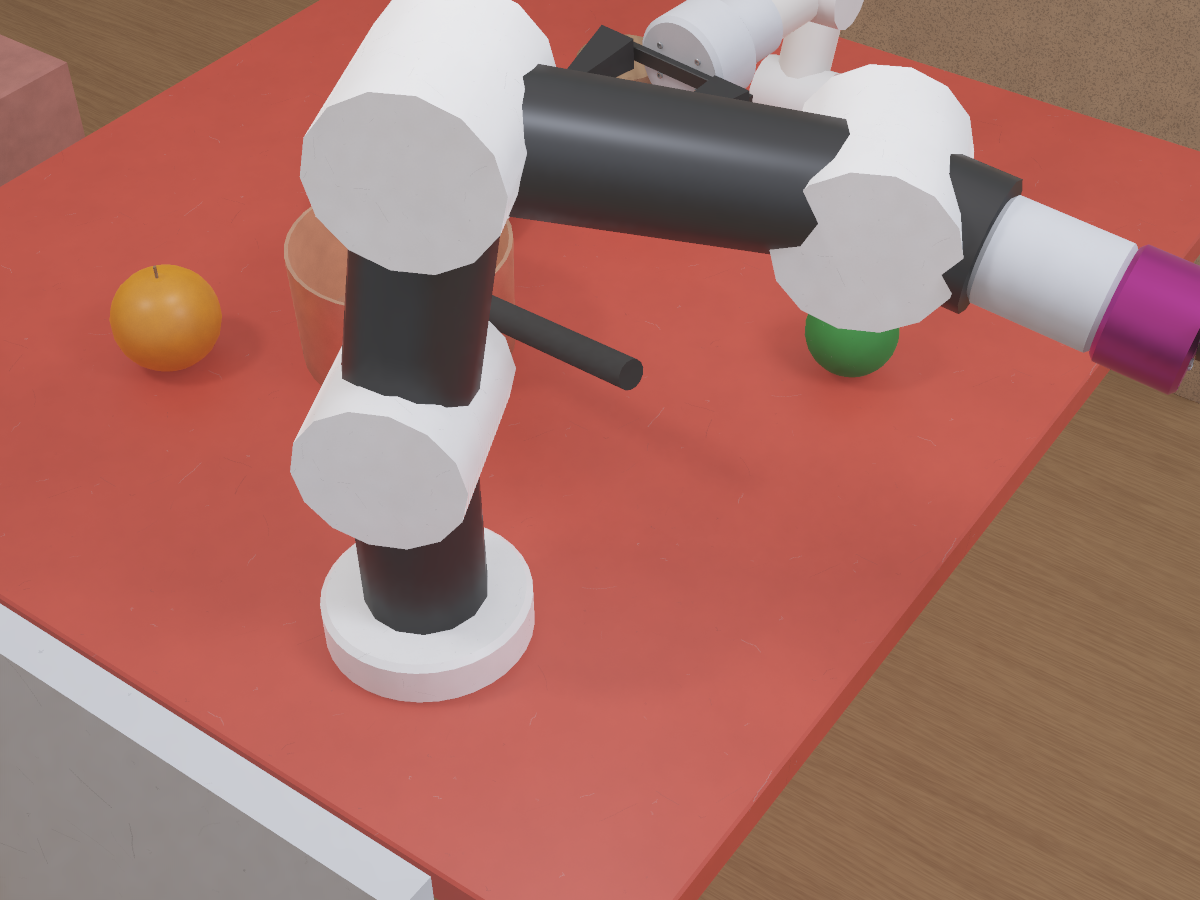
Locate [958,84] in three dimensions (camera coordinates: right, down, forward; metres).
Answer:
(0.336, -0.342, 1.635)

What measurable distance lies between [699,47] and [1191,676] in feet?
3.932

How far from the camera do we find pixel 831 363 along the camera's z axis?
50.74 inches

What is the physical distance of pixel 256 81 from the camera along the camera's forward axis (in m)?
1.657

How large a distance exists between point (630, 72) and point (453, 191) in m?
0.617

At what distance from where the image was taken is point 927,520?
1.204m

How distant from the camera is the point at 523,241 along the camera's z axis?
145.7cm

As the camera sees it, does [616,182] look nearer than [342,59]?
Yes

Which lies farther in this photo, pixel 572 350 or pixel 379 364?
pixel 572 350

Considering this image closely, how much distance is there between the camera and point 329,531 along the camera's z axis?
1.204 metres

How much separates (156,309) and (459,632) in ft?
1.240

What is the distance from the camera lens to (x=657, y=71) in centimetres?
123.5

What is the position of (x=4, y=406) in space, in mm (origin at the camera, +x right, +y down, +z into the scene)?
(-446, -33, 1308)

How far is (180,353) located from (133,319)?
0.137 feet

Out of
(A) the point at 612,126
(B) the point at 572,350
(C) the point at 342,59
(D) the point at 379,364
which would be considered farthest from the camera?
(C) the point at 342,59

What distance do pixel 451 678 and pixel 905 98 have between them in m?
0.438

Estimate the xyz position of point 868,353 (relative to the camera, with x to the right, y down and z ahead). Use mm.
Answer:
(196, -71, 1276)

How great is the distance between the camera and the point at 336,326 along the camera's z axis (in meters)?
1.256

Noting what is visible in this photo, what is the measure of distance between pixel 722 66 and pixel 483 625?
41.7 centimetres

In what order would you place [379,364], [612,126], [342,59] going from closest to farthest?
[612,126], [379,364], [342,59]

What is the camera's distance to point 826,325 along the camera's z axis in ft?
4.193

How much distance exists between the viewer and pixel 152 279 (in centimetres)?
129.6
